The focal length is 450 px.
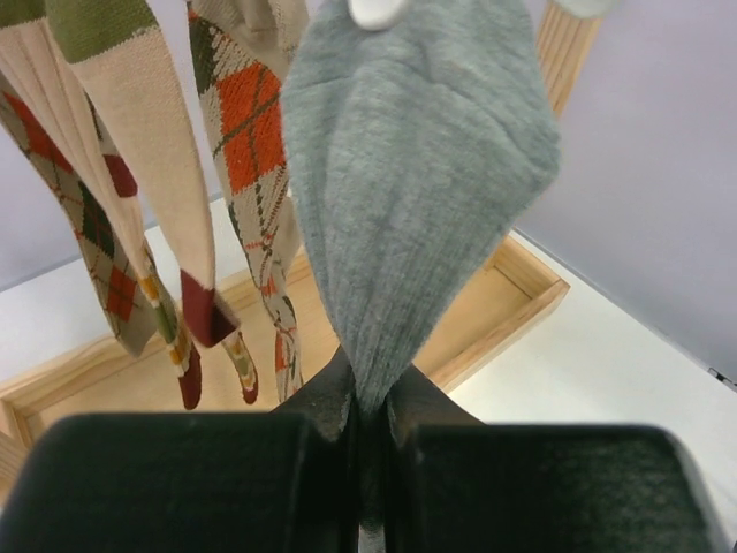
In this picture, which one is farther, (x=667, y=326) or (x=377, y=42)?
(x=667, y=326)

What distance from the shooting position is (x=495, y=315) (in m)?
0.562

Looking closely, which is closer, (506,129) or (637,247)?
(506,129)

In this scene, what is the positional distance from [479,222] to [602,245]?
25.13 inches

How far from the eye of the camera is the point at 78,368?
432 mm

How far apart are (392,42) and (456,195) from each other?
0.094 ft

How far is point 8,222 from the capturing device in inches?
19.79

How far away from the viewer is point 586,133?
582 millimetres

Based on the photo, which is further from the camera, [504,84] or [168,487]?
[504,84]

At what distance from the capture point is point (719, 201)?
50.4 cm

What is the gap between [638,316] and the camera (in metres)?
0.631

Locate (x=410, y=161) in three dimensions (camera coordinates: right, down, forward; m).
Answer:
(0.006, -0.020, 0.079)

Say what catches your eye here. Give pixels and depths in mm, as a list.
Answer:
- grey sock (415, 196): 78 mm

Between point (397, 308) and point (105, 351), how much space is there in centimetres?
45.2

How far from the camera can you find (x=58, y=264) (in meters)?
0.566

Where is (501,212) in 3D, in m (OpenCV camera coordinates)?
(0.022, -0.012, 0.079)

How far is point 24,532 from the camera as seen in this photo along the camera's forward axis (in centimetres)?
3.0

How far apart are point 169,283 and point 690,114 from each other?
628 millimetres
